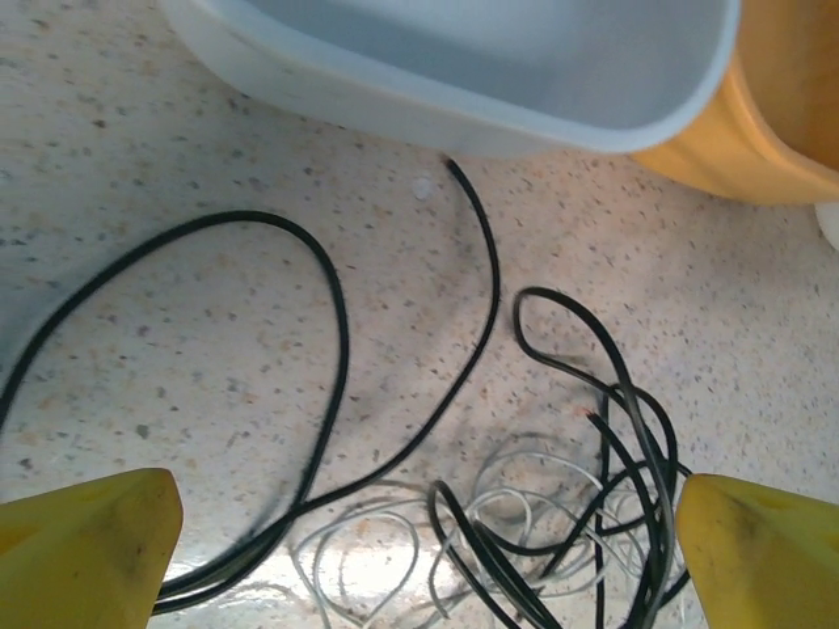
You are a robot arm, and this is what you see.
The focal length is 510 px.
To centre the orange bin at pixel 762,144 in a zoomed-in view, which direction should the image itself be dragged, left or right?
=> Left
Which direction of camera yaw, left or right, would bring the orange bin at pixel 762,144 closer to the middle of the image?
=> Right
